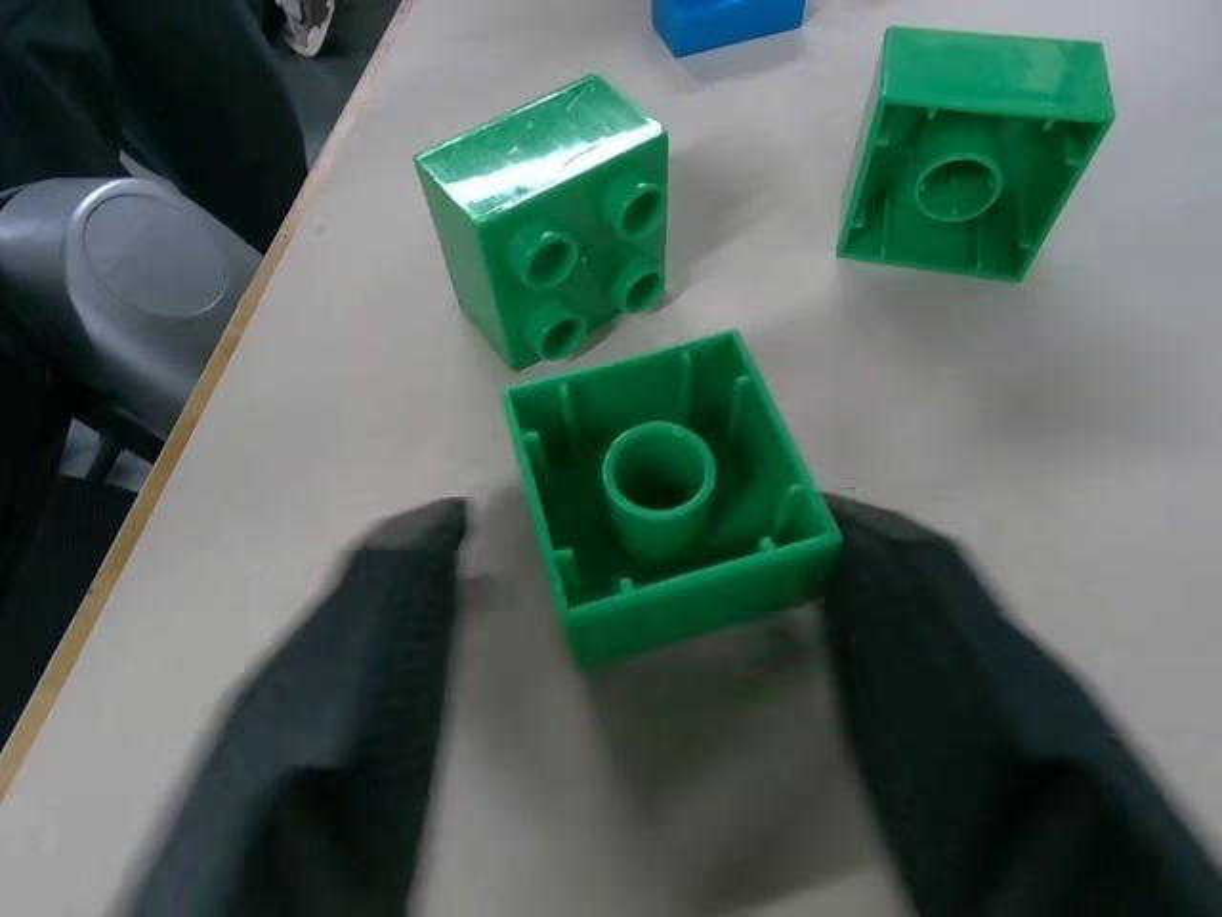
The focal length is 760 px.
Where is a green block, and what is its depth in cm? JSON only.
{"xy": [986, 125], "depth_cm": 11.3}
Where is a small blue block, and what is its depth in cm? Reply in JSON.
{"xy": [694, 29], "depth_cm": 16.3}
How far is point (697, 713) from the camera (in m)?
0.09
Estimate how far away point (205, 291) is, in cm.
31.9
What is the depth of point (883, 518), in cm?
9.3
